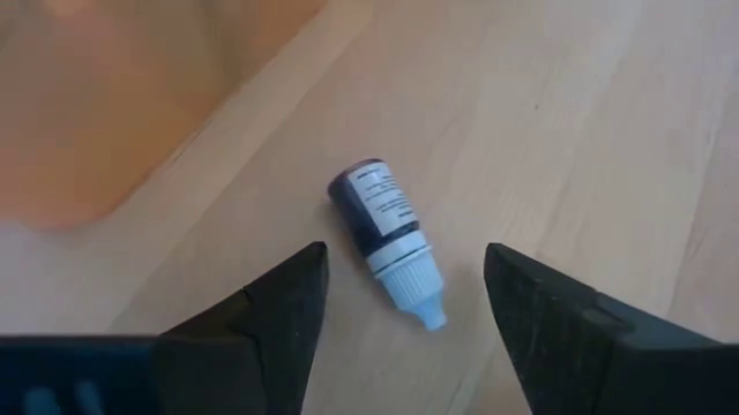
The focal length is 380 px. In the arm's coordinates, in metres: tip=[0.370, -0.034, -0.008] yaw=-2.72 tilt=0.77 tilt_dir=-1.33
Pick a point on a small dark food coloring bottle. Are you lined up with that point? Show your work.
Small dark food coloring bottle: at (387, 235)
Spot straight below the gripper: (406, 270)
Offset right in the image ~ -0.009 m
Offset up in the image ~ 0.005 m
Image right, in the arm's axes = (cos(yaw), sin(yaw)) = (cos(-2.72), sin(-2.72)) = (-0.912, -0.409)
Image up, in the arm's axes = (-sin(yaw), cos(yaw)) = (0.409, -0.912)
Move = offset right * image right + offset up * image up = -0.009 * (-0.912, -0.409) + 0.005 * (0.409, -0.912) = (0.010, -0.001) m
Goal = tip + move = (0.370, -0.034) + (0.010, -0.001) = (0.380, -0.035) m
Distance to move = sqrt(0.010**2 + (-0.001)**2) = 0.010 m
Lined up (within 0.02 m)? 0.010 < 0.02, so yes
